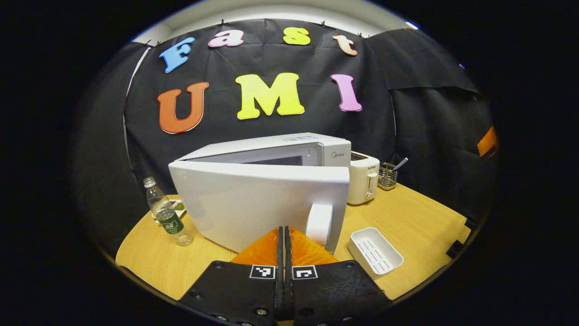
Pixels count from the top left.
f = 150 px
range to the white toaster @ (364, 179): 39 cm
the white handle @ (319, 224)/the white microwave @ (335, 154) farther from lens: the white microwave
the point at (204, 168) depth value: 17 cm
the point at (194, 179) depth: 19 cm
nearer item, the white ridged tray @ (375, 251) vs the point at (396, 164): the white ridged tray @ (375, 251)
